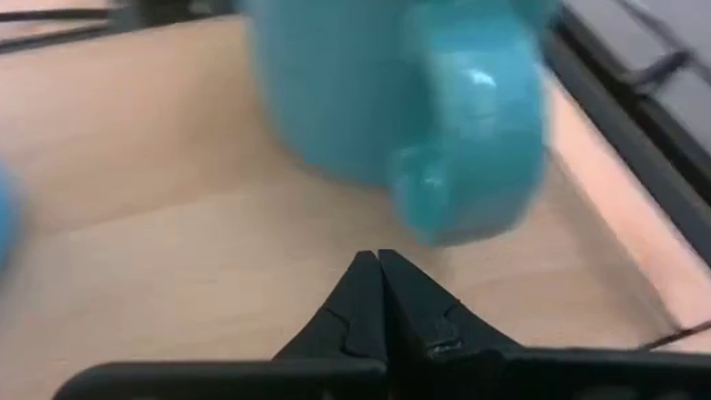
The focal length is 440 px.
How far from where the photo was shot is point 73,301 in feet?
0.44

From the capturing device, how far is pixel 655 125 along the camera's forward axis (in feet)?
1.24

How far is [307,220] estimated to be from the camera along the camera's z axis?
0.512ft

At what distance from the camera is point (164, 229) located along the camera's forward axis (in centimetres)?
15.0

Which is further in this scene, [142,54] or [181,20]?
[181,20]

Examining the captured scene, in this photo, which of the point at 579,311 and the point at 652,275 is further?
the point at 652,275

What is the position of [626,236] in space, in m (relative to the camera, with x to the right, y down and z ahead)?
(0.197, 0.026, 0.331)

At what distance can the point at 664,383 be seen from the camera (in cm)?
3.7

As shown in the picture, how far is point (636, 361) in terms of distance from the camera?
0.121ft

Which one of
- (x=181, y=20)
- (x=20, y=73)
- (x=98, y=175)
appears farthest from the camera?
(x=181, y=20)

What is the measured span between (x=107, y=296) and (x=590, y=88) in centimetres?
42.4

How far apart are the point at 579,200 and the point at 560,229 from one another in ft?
0.05

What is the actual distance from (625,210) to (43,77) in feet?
1.26

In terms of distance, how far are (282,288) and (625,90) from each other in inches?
15.04

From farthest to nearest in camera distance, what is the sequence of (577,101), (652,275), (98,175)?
1. (577,101)
2. (652,275)
3. (98,175)

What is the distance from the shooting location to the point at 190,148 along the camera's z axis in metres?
0.17

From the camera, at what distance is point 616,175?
1.178 feet

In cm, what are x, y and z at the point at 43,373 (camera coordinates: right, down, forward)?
(-9.3, 5.2, 12.3)

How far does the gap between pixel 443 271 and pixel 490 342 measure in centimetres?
8.6

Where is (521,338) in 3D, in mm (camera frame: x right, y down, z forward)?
(51, 43, 139)

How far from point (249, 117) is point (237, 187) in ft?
0.11

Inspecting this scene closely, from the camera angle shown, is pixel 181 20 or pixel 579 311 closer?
pixel 579 311

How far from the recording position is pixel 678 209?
0.34 m
